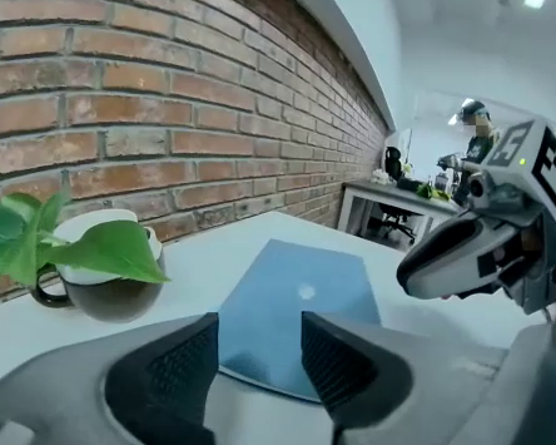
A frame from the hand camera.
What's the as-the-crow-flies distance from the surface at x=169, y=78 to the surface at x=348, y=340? ~448 millimetres
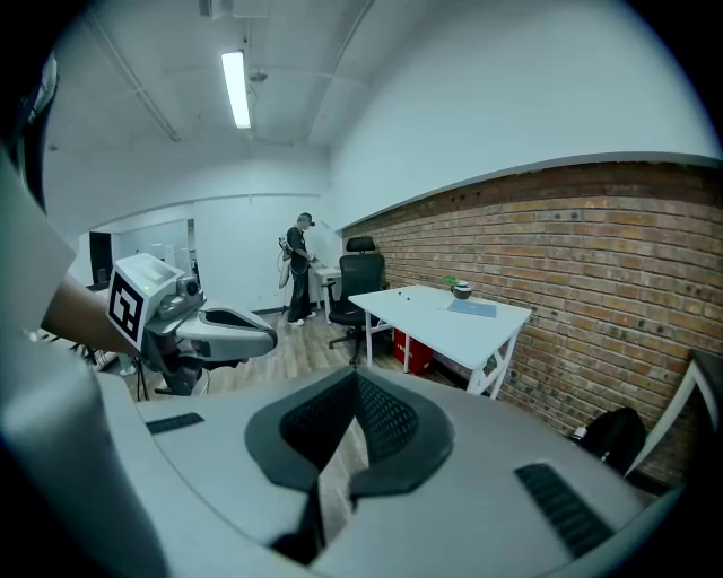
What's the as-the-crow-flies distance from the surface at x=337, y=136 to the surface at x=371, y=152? ~1416 millimetres
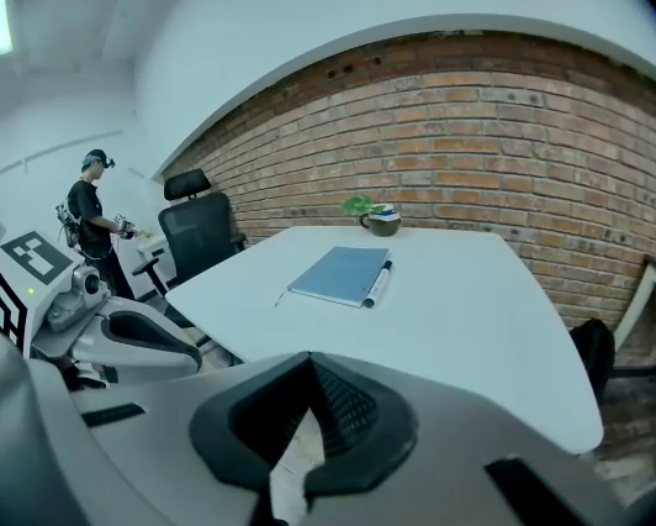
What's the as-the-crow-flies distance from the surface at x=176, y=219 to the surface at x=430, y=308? ~1494 millimetres
